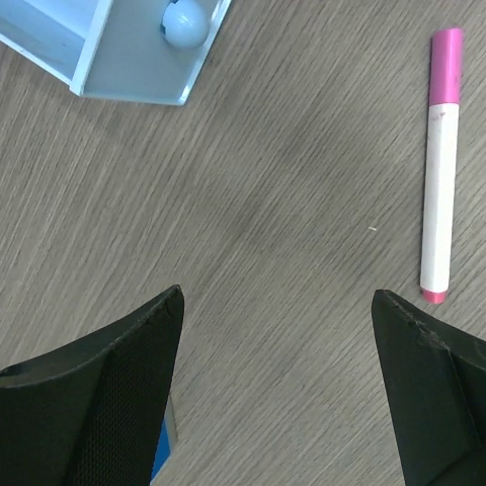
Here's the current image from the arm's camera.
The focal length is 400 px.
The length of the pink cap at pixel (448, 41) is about 1 inch.
